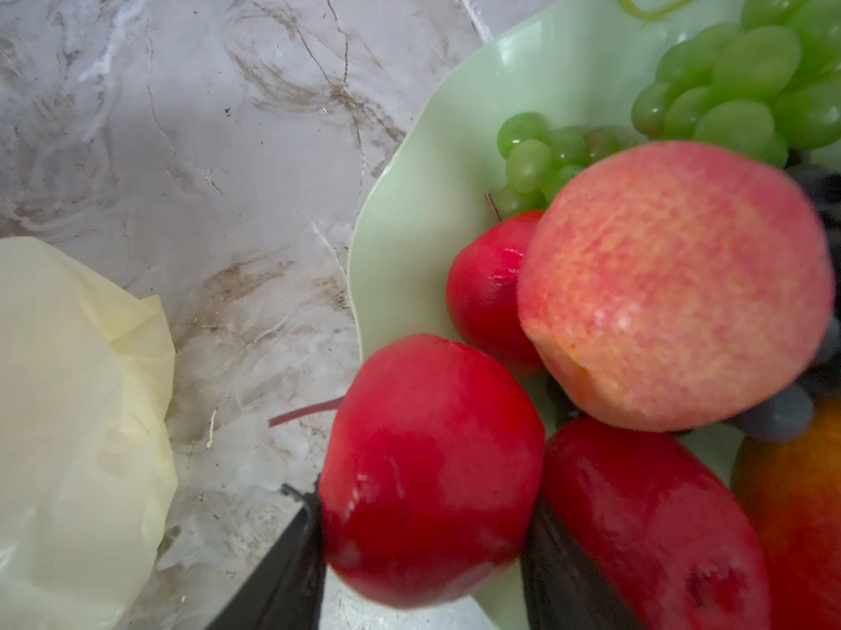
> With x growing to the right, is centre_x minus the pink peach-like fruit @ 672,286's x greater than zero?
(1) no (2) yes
(1) no
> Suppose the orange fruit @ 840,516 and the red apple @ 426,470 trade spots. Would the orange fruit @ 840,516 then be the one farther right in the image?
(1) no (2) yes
(1) no
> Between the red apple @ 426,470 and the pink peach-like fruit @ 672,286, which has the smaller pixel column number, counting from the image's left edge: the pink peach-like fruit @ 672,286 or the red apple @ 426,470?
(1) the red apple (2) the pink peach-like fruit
(1) the red apple
